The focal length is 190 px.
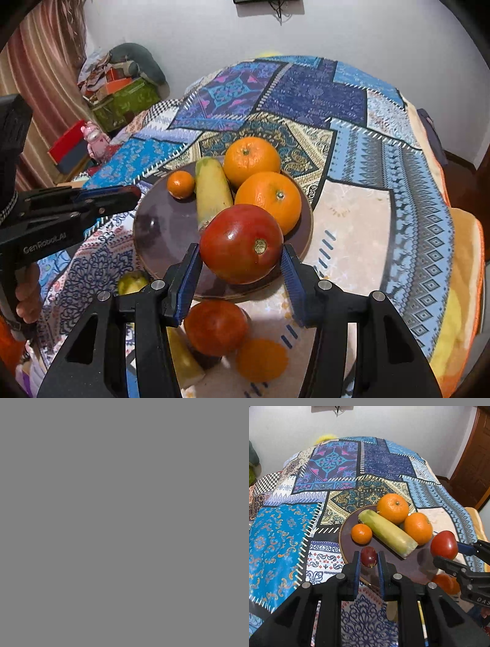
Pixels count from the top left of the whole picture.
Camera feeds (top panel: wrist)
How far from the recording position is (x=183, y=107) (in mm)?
413

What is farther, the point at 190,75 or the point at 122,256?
the point at 190,75

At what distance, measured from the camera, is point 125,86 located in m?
1.041

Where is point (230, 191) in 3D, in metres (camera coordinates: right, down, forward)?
(-0.009, -0.012, 0.203)

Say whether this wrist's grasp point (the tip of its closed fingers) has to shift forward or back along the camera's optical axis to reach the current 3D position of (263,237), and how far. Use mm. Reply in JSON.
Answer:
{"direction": "back", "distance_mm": 30}

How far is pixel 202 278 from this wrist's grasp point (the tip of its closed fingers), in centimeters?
5.0

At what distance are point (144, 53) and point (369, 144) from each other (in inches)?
62.81

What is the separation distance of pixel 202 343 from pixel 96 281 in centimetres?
15.2

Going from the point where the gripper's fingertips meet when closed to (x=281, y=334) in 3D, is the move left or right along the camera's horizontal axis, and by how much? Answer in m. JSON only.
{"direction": "right", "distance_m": 0.033}

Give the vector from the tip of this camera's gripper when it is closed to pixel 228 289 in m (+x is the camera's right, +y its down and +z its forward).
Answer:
(-0.010, 0.034, 0.013)

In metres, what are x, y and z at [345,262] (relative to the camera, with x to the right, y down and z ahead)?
(0.099, 0.056, 0.151)

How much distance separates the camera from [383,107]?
0.883 feet

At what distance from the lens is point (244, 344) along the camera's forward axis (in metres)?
0.109

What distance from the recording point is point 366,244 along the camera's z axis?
150 mm

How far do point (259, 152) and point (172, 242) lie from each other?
134mm

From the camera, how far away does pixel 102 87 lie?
0.914 meters

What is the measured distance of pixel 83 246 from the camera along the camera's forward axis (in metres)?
0.192

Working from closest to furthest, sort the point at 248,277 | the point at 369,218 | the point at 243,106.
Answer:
the point at 248,277, the point at 369,218, the point at 243,106

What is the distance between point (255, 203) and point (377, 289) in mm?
138

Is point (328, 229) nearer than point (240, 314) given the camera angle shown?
No

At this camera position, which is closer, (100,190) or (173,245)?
(100,190)

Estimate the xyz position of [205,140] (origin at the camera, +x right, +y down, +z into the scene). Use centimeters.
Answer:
(-6.2, -11.4, 32.8)

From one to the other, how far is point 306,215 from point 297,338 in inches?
4.73

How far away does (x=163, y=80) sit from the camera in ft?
4.045

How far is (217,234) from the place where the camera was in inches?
3.95

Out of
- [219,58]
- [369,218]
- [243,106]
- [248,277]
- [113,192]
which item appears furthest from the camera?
[219,58]
